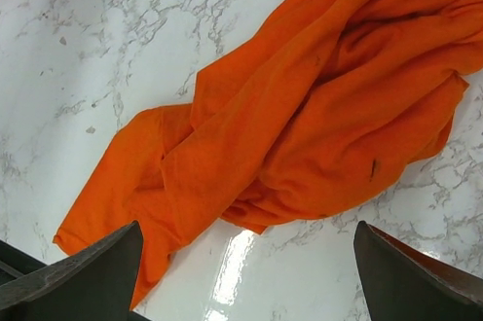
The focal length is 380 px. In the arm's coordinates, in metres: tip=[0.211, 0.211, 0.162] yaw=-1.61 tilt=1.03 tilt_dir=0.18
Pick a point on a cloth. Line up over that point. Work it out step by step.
Cloth: at (299, 125)
Spot straight below the gripper: (314, 230)
Offset right in the picture ≈ 0.003 m
Offset up in the picture ≈ 0.065 m
Picture right, in the arm's axes = (cos(yaw), sin(yaw)) = (cos(-1.61), sin(-1.61)) = (-0.039, -0.999)
Picture up, in the arm's axes = (-sin(yaw), cos(yaw)) = (0.999, -0.039)
Move = offset right × picture right + offset up × picture up = 0.003 × (-0.039, -0.999) + 0.065 × (0.999, -0.039) = (0.065, -0.006) m
Goal = tip + move = (0.211, 0.211) + (0.065, -0.006) = (0.276, 0.205) m
Length of the move = √(0.065² + (-0.006)²) = 0.065 m
Lined up before moving (within 0.02 m)? 0.065 ≥ 0.02, so no
